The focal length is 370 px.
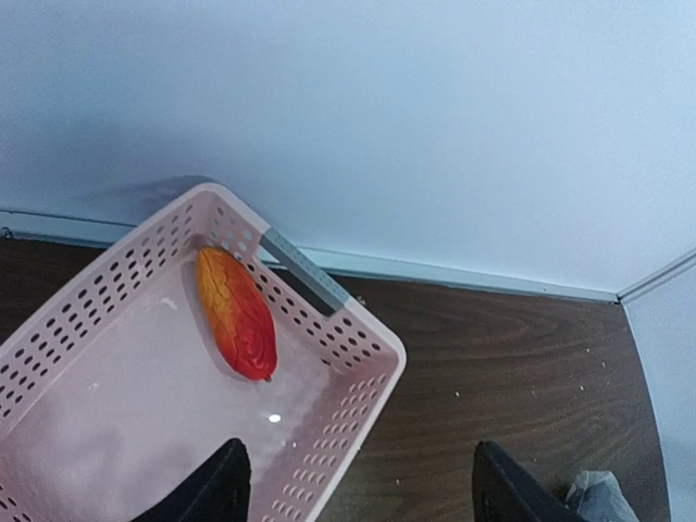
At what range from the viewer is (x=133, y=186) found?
27.2 cm

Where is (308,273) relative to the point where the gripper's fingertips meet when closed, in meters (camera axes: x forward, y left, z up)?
(0.173, 0.037, 0.052)

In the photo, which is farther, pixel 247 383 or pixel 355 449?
pixel 247 383

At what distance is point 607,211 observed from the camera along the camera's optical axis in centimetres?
41.3

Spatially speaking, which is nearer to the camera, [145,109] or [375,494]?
[145,109]

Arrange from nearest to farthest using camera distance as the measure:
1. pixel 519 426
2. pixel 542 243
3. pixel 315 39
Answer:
1. pixel 315 39
2. pixel 519 426
3. pixel 542 243

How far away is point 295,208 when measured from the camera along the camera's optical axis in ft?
1.113

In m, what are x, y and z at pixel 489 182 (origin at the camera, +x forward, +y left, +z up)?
(0.340, -0.131, 0.089)

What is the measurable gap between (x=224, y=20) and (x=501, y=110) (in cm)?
21.4

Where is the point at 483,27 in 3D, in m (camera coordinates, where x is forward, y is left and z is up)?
(0.193, -0.082, 0.160)

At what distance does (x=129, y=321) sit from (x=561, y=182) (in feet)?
1.445

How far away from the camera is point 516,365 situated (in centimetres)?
44.3

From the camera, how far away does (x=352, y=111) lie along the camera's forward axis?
249 mm

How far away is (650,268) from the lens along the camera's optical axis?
637 mm

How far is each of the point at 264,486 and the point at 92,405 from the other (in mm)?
149

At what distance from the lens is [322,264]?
38.9 centimetres

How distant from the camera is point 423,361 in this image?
0.379 metres

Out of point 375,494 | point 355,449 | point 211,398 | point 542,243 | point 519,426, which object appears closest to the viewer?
point 355,449

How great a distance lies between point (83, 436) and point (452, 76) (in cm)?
37.9

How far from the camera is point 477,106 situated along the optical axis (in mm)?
254

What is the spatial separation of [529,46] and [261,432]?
1.170 feet

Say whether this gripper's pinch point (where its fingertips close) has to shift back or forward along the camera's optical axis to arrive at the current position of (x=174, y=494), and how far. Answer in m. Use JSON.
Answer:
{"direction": "back", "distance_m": 0.031}

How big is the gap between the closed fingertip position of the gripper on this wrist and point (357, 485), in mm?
234

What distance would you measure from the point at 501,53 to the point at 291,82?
0.147 metres

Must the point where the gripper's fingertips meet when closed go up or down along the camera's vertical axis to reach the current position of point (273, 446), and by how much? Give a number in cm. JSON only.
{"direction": "down", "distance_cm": 8.8}

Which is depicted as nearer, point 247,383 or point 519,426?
point 247,383

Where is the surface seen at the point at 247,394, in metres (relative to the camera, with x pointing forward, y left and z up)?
(0.281, 0.090, -0.100)
